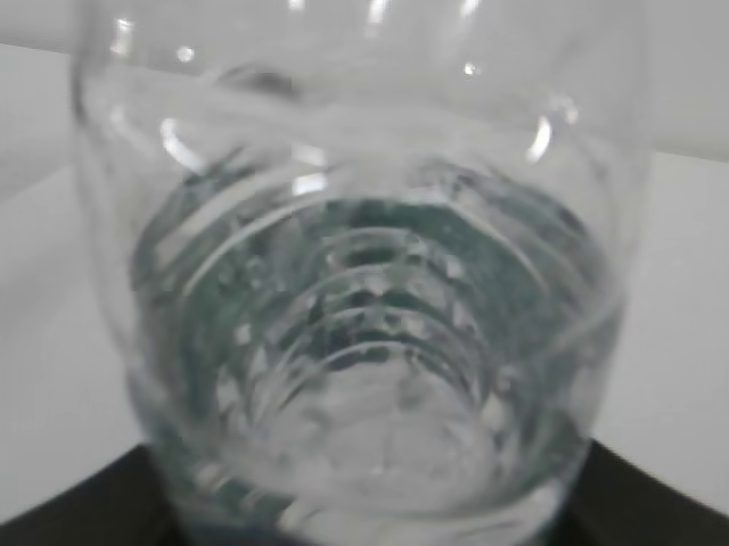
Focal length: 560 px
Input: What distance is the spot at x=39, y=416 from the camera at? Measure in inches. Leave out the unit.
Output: 9.5
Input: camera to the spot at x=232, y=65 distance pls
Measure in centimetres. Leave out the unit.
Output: 40.2
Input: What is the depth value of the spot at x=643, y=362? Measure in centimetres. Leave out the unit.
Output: 26.8
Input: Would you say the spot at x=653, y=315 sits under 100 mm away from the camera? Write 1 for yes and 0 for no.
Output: 0
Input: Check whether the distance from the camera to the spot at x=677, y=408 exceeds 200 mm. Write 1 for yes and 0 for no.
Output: 1
